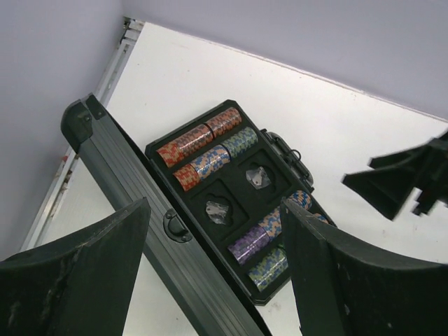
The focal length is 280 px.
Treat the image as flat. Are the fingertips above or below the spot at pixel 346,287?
Above.
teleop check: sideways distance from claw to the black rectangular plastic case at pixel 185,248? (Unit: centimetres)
3.0 centimetres to the left.
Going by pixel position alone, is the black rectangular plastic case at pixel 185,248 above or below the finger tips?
Below.
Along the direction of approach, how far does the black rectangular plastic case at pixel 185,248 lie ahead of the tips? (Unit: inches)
0.9 inches.
